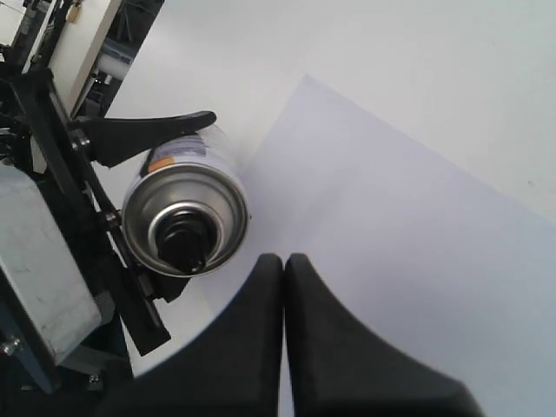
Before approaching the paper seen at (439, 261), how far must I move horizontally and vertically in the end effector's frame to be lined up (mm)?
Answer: Right 84 mm and down 40 mm.
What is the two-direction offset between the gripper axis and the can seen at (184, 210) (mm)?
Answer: Left 40 mm and up 3 mm.
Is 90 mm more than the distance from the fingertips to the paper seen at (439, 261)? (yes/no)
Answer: No.
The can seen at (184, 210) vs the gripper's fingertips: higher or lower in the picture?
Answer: Higher.
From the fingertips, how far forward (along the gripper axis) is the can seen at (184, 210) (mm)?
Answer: ~65 mm.
